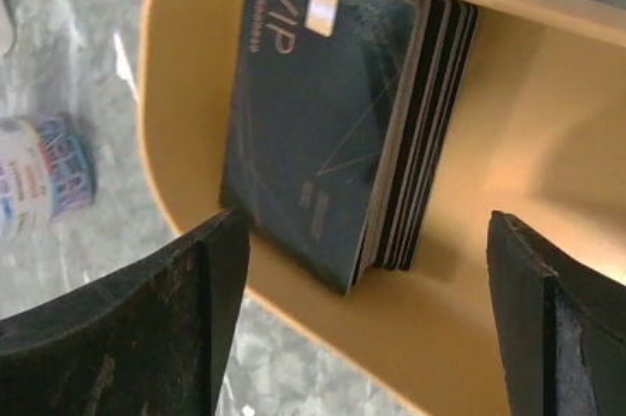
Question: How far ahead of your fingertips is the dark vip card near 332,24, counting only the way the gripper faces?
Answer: Approx. 4.2 cm

